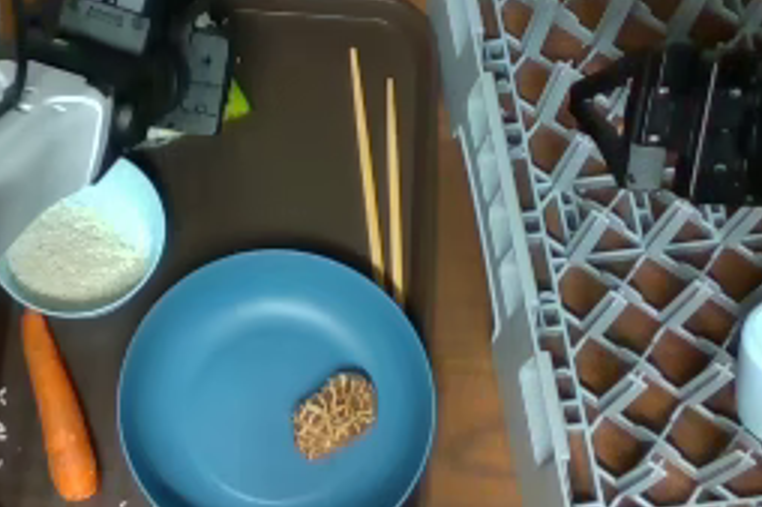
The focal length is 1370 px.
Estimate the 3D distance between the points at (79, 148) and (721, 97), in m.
0.291
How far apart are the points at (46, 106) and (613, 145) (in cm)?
26.2
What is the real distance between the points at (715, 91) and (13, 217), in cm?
30.6
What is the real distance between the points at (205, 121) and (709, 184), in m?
0.356
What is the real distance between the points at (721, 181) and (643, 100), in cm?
4.8
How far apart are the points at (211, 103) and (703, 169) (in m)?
0.352
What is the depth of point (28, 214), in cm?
62.6
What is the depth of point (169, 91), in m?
0.809
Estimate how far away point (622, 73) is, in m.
0.625
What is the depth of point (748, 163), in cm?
58.9
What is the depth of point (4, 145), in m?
0.595
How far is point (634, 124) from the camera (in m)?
0.601
